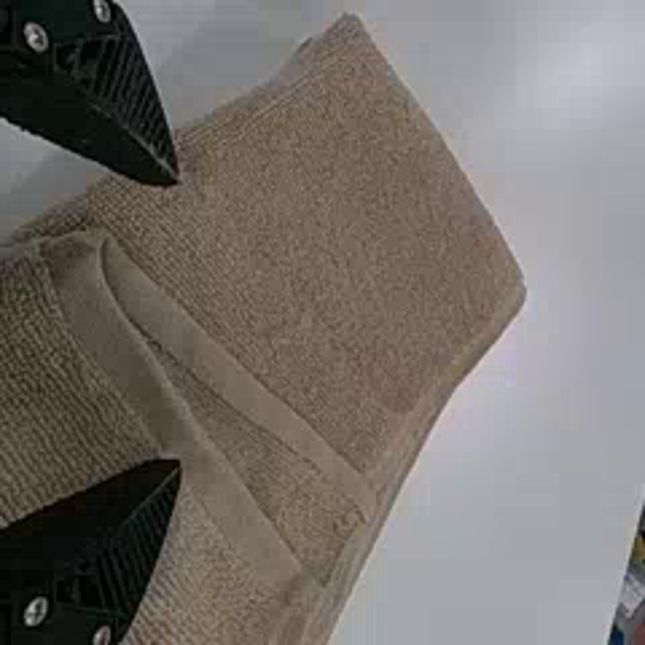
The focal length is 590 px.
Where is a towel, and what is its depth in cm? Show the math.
Position in the image: (237, 323)
Edges: (90, 191), (351, 585)
Span in pixels = sqrt((351 - 90)**2 + (585 - 191)**2) = 473 px
Actual span ~ 18.2 cm
Depth = focal length * actual span / span in pixels = 590 * 18.2 / 473 = 22.7 cm
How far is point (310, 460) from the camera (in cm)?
23.5
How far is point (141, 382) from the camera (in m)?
0.19
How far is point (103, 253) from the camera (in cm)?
18.9
